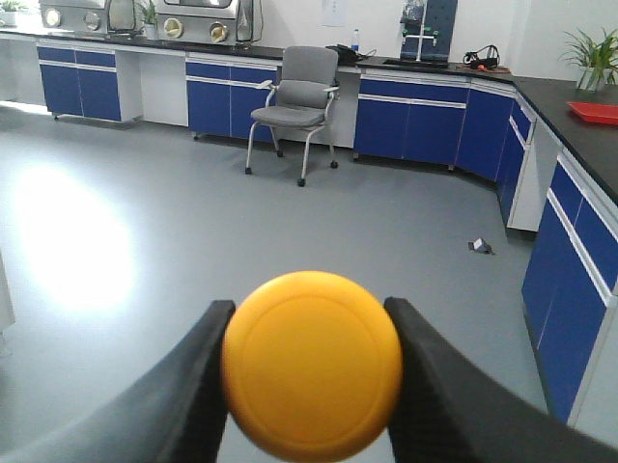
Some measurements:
viewer distance to the surface at (159, 343): 5.7 feet
viewer distance to the grey chair at (299, 101): 12.0 feet
viewer distance to the surface at (598, 373): 4.1 feet
viewer distance to the surface at (430, 119): 11.6 feet
viewer distance to the surface at (371, 87): 12.0 feet
viewer distance to the surface at (591, 295): 4.2 feet
viewer distance to the surface at (273, 218): 9.2 feet
